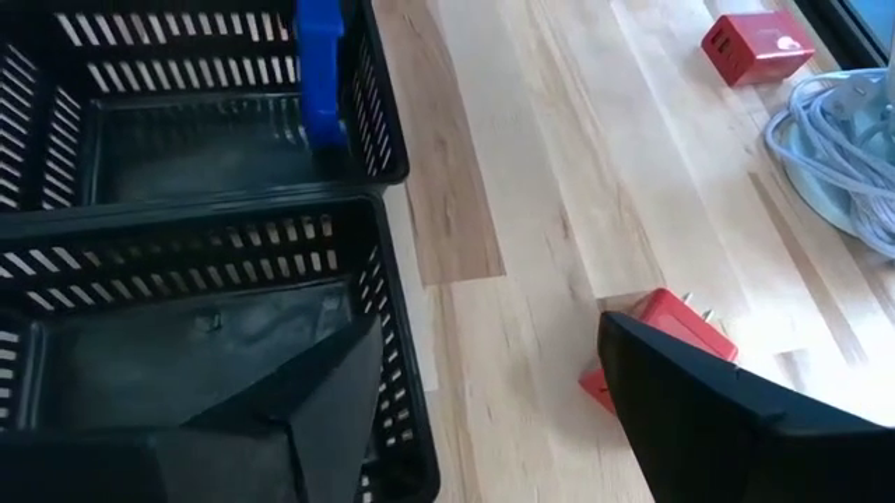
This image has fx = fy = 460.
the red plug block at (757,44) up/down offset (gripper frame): 0.081 m up
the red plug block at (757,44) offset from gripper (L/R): 0.193 m right
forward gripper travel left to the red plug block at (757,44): 0.240 m
